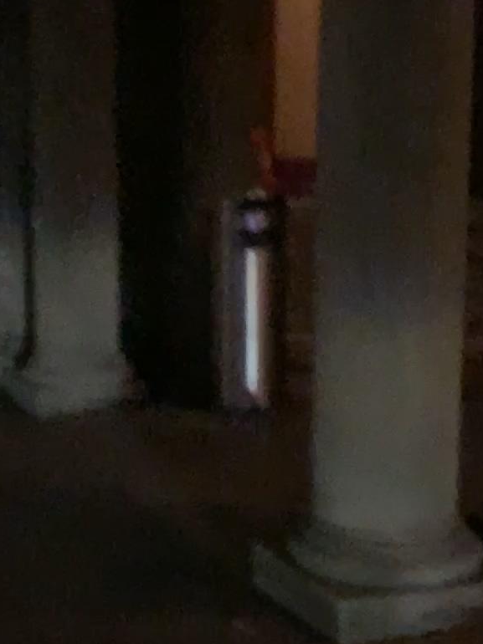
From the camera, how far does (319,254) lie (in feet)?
12.3

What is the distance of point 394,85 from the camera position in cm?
362

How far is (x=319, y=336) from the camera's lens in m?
3.78

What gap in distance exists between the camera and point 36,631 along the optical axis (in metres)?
3.70

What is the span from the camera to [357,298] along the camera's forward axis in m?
3.72

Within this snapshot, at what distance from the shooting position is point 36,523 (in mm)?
4608

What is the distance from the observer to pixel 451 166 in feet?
12.0

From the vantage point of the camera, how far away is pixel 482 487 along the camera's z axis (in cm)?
412

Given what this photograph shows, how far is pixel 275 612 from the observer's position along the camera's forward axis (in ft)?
12.6
